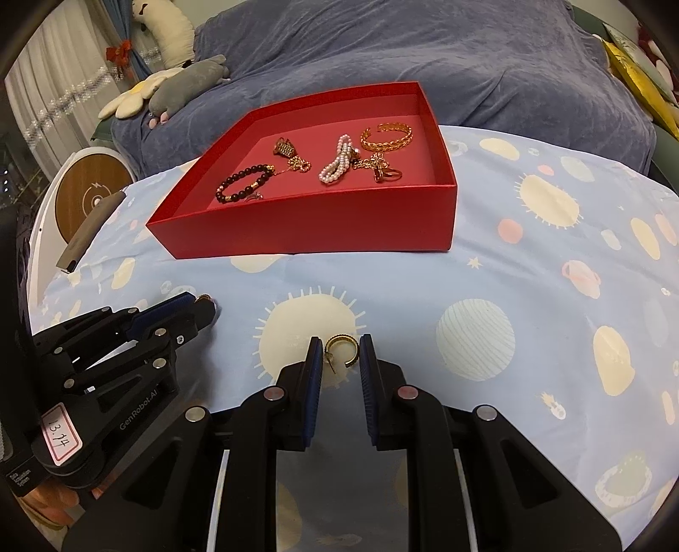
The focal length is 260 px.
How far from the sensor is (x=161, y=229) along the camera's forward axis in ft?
0.592

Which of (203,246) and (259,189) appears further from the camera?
(259,189)

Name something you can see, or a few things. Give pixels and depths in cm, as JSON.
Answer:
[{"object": "twin earring", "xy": [342, 339], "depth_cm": 14.2}]

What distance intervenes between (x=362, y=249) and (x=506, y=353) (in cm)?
10.8

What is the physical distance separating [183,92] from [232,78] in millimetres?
287

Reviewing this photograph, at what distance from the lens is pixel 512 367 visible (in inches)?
4.35

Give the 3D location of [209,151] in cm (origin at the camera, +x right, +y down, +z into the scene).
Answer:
(-15.0, -14.2, 24.9)

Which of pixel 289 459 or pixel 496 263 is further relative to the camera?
pixel 496 263

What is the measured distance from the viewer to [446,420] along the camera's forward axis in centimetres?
6.0

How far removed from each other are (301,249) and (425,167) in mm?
133

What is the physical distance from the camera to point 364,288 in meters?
0.158

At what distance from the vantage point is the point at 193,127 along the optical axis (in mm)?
734

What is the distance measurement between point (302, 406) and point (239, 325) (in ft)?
0.342

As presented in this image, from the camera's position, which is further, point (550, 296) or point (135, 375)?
point (550, 296)

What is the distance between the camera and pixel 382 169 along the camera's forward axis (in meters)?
0.217

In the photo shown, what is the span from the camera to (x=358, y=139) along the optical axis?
268mm

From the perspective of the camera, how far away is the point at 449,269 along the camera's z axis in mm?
153

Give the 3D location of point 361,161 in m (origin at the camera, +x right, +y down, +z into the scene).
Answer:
(0.020, -0.109, 0.231)
